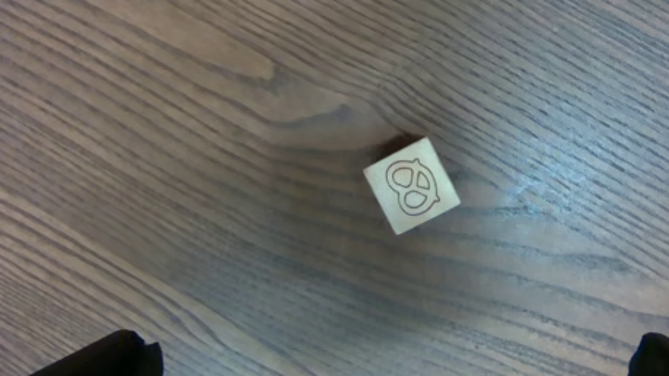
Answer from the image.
Who's farther from the camera here, the point at x=145, y=120 or the point at x=585, y=35?
the point at x=145, y=120
Estimate the true distance between the point at x=626, y=51 and the point at x=63, y=130. Measure in cm.
26.8 cm
Estimate the real-world distance between the point at x=296, y=324 and the point at x=145, y=120. Measure in cm.
12.4 cm
